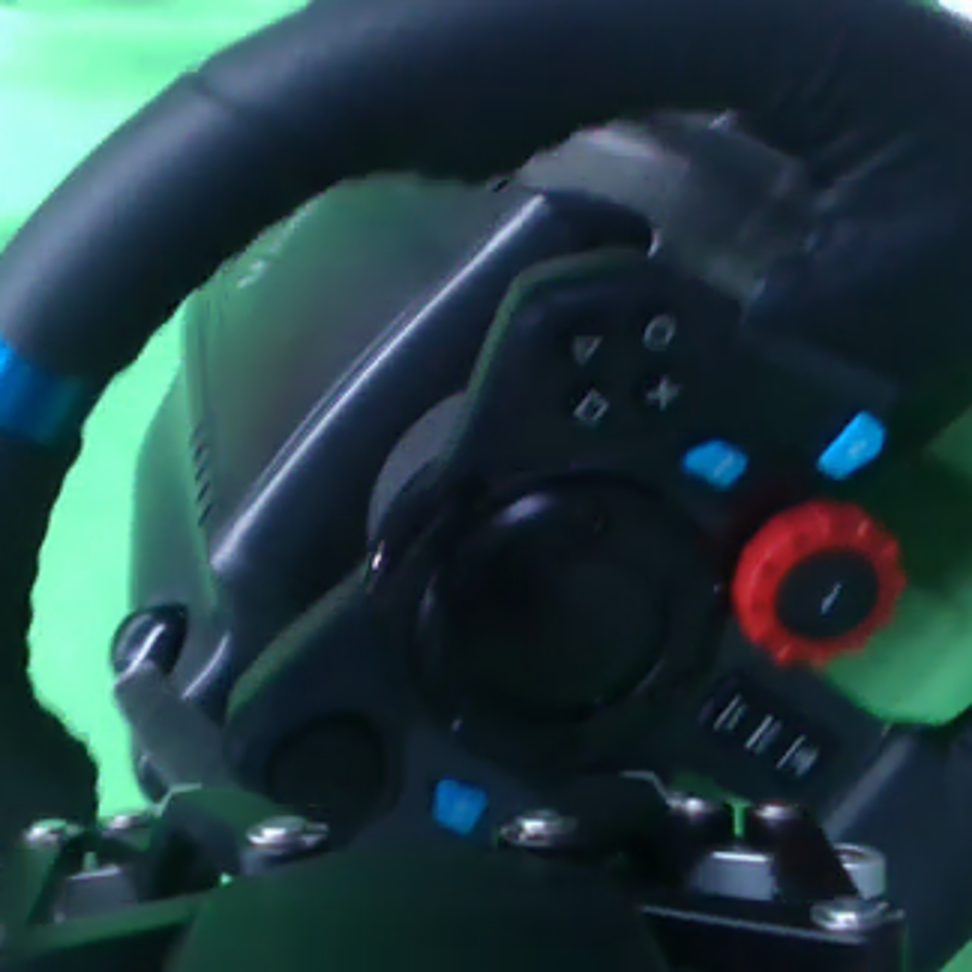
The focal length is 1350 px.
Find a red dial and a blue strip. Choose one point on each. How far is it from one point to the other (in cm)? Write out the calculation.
Red dial: pixel (817, 577), depth ≈ 28.4 cm
Blue strip: pixel (22, 400), depth ≈ 22.7 cm
Gap across the image ≈ 15.3 cm
Depth gap = 28.4 - 22.7 = 5.7 cm
Total distance = √(gap across the image² + depth gap²) = √(15.3² + 5.7²) = 16.3 cm
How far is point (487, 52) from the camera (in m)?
0.220
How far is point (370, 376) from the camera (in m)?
0.328
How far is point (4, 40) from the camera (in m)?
0.596
